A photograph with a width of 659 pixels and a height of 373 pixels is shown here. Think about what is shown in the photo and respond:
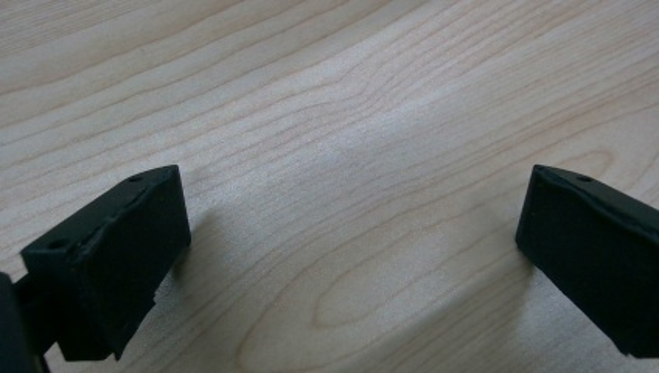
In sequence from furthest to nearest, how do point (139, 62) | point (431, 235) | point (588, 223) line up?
point (139, 62) > point (431, 235) > point (588, 223)

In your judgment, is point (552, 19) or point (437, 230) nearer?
point (437, 230)

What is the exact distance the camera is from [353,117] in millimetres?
113

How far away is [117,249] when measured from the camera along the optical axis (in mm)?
61

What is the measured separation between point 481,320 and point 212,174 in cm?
8.8

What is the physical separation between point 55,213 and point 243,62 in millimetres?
76

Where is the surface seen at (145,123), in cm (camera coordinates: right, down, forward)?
(-6.1, -2.1, 11.1)

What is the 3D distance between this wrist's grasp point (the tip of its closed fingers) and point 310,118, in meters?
0.030

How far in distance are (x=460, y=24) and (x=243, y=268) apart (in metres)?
0.118

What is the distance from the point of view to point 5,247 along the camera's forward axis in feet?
0.318

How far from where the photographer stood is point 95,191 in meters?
0.103

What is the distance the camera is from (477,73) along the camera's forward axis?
0.120m

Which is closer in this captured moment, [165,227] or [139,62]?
[165,227]

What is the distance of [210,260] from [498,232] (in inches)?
3.31

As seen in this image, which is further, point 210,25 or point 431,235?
point 210,25

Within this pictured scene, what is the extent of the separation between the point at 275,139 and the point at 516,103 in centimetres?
8.3

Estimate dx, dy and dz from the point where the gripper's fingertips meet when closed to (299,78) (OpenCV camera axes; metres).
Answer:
(-0.021, -0.040, 0.006)

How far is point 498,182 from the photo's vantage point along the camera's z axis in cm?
10.5

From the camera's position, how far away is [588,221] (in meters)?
0.066

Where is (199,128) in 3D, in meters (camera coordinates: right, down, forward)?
(-0.043, -0.019, 0.111)

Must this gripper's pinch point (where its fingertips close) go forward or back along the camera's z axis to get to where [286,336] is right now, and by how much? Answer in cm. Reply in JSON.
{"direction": "back", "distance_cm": 2.2}

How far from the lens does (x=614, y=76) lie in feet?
0.393

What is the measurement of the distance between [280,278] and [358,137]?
0.050 metres

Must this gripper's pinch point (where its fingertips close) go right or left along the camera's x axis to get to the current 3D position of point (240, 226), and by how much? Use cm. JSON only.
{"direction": "left", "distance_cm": 3.6}

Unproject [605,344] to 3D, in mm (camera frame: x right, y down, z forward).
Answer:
(73, 42, 88)

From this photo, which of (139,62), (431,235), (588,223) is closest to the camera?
(588,223)

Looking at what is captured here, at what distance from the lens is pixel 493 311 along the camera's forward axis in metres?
0.091
